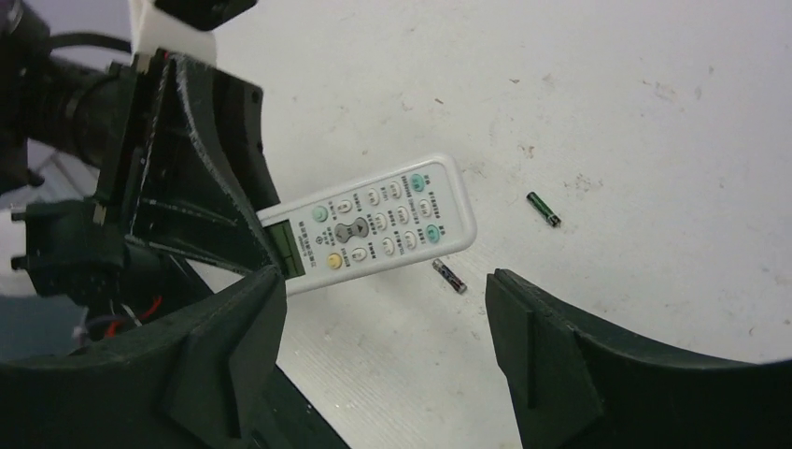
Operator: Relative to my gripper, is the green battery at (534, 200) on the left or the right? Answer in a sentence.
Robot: Relative to my fingers, the green battery at (534, 200) is on my right.
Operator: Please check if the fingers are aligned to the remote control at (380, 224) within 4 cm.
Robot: yes
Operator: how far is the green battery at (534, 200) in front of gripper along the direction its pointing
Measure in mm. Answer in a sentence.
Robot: Ignoring sideways offset, the green battery at (534, 200) is ahead of the fingertips along the gripper's pointing direction by 206 mm.
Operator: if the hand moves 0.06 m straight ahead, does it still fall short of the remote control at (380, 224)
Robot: no
